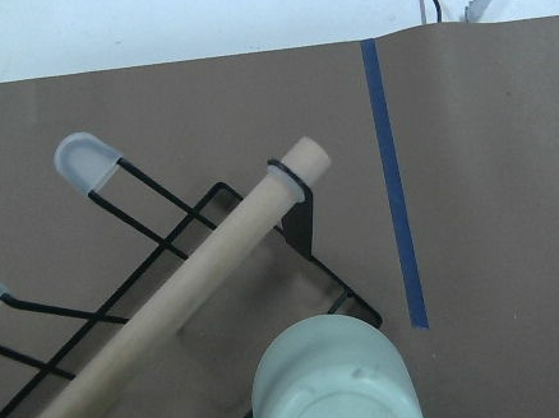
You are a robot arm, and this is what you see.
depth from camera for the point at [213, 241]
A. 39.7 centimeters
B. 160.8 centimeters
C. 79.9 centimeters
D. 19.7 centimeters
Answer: D
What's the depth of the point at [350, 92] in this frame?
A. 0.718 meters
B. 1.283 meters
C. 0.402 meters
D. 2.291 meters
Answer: C
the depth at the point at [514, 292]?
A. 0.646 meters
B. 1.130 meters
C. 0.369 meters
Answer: C
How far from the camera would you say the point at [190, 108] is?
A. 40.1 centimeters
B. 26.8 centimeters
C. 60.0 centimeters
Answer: A
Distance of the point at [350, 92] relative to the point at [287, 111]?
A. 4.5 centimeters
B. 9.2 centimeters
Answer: A
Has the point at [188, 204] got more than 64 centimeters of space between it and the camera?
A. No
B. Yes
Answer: A
